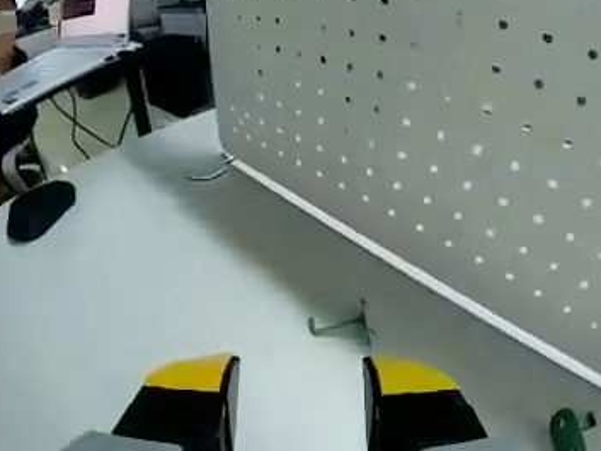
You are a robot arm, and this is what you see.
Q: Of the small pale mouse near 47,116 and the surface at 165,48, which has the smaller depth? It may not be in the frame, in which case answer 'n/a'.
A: n/a
Q: Say the depth of the laptop near 97,9. It may not be in the frame, in which case answer 'n/a'.
A: 19.9 inches
Q: How far is the surface at 62,271 located from the black mouse near 41,208? It may not be in the frame, in which case answer 'n/a'.
A: 3.8 inches
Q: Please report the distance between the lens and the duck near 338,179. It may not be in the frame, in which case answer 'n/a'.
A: n/a
